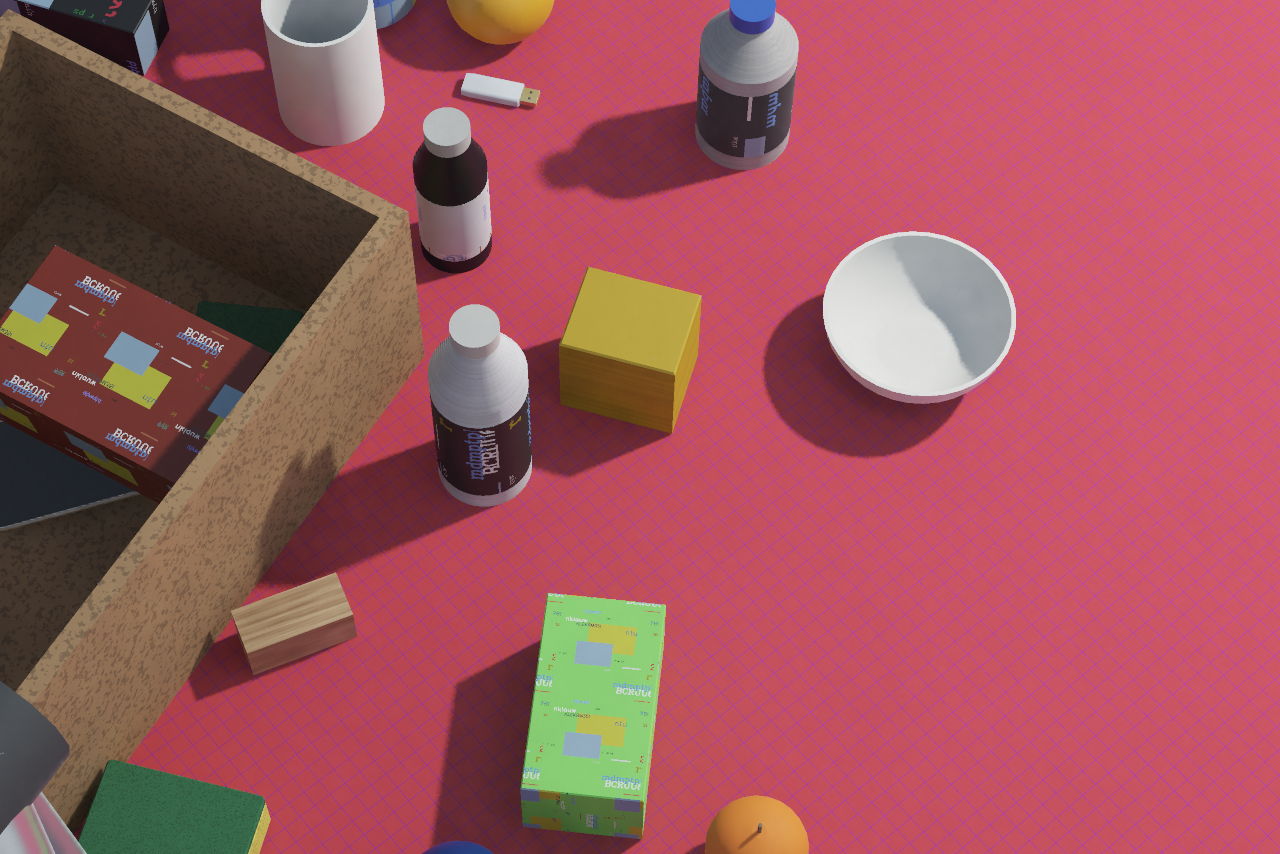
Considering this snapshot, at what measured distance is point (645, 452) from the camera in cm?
168.7

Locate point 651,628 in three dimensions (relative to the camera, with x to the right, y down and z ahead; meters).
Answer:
(0.007, 0.121, 1.557)

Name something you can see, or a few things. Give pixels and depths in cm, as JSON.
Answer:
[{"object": "bottle", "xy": [746, 85], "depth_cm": 171.3}]

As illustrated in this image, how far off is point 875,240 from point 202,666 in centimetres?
51.5

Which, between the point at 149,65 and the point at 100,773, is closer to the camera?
the point at 100,773

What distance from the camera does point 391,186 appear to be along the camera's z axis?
178.6cm

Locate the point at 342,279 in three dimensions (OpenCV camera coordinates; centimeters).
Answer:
(-17.7, -8.8, 154.7)

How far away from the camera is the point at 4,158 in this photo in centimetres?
169.9

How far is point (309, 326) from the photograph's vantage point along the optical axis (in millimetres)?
1531

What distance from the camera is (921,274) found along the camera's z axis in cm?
173.6

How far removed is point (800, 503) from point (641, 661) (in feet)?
0.604

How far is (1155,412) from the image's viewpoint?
1.707 m

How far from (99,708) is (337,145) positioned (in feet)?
1.573

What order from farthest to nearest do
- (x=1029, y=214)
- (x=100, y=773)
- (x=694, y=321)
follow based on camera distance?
(x=1029, y=214) > (x=694, y=321) > (x=100, y=773)

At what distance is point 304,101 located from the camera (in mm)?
1760

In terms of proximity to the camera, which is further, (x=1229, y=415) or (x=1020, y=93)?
(x=1020, y=93)

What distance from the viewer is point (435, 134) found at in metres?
1.644

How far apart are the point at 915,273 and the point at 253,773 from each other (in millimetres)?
546
